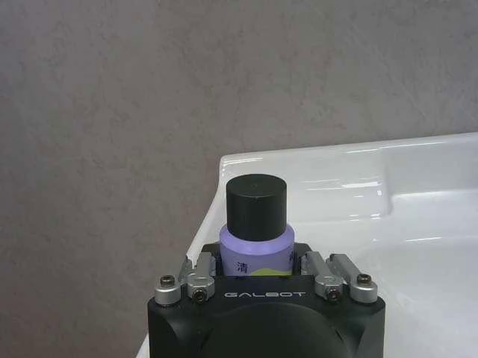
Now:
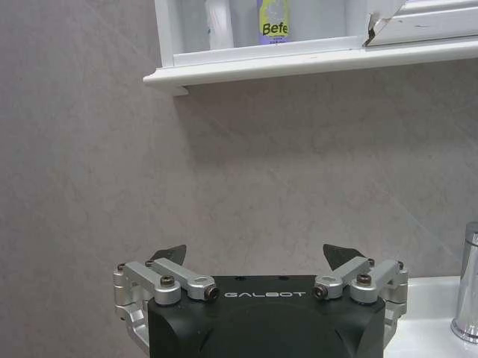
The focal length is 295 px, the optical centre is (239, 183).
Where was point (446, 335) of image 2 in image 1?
out of view
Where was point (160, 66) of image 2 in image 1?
out of view
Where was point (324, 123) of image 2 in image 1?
out of view
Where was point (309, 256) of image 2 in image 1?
[326, 107]
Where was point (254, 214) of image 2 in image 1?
[245, 44]
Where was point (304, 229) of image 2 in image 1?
[319, 63]
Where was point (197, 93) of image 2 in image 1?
out of view
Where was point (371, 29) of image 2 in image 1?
out of view
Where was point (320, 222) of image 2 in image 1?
[343, 51]
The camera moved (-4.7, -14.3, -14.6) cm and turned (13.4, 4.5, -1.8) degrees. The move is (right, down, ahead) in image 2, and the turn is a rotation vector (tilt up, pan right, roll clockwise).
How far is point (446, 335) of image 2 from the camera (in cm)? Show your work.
Same point in image 1: out of view, so can't triangulate
Depth by eye ≈ 48.6 cm
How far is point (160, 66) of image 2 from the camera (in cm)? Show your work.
Same point in image 1: out of view, so can't triangulate
Depth by eye ≈ 51.3 cm
